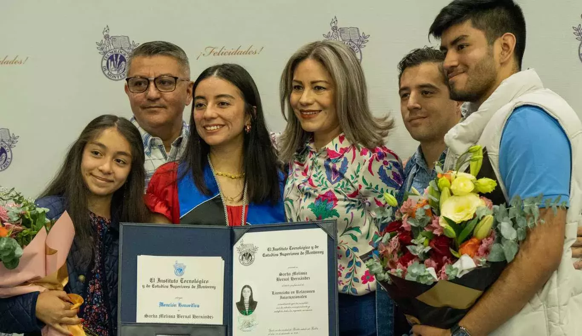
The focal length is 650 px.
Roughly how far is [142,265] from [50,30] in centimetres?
194

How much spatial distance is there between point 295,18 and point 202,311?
69.7 inches

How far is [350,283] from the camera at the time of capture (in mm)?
2490

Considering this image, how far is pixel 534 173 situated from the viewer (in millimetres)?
1841

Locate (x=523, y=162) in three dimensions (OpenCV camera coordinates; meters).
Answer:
(0.66, -0.02, 1.86)

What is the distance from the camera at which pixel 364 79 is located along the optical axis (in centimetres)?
274

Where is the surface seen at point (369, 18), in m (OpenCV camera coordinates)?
(0.40, -0.77, 3.37)

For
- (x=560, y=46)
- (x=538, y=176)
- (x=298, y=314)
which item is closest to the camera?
(x=538, y=176)

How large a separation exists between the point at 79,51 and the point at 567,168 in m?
2.73

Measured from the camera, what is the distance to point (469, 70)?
2.24m

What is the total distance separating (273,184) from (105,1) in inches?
63.0

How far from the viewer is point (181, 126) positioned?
343 cm

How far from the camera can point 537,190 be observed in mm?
1833

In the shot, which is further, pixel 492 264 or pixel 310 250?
pixel 310 250

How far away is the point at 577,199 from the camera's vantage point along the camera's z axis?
6.26 ft

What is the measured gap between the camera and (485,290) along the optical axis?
192 centimetres

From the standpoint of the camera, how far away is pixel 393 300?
2242 mm

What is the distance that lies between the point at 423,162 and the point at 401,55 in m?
0.82

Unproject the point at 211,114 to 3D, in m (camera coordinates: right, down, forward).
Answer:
(-0.33, -0.22, 2.71)

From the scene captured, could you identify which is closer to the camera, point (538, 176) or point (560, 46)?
point (538, 176)

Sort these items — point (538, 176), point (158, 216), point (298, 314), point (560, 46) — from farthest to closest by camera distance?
point (560, 46), point (158, 216), point (298, 314), point (538, 176)

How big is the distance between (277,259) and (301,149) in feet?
2.19

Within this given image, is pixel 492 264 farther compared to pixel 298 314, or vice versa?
pixel 298 314
